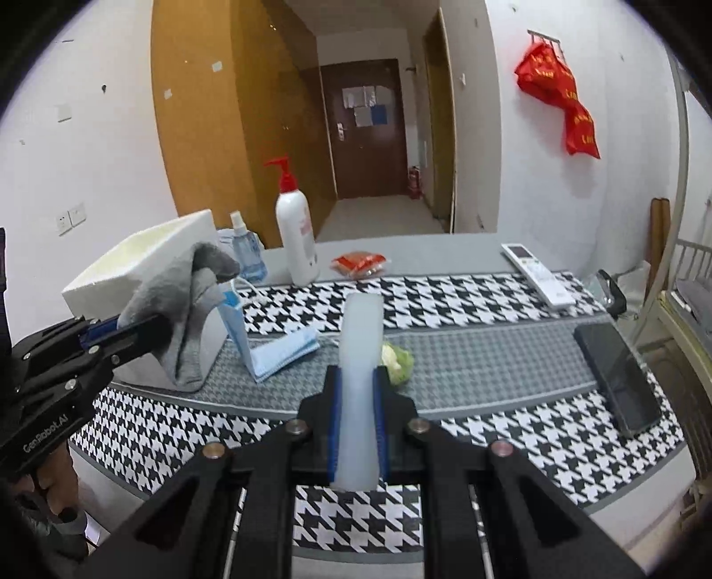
Question: Please report the distance between the lens and pixel column 540, row 166. Measure in cm. A rough figure will do. Reply in plain English.
Answer: Depth: 100 cm.

Question: Please report the distance between the lens and pixel column 345, row 223. Measure in cm. A rough figure will do. Reply in plain English.
Answer: Depth: 287 cm.

Question: Please report the distance between the lens and pixel column 360, row 338. Measure in cm. A rough figure will do. Reply in plain English.
Answer: Depth: 13 cm.

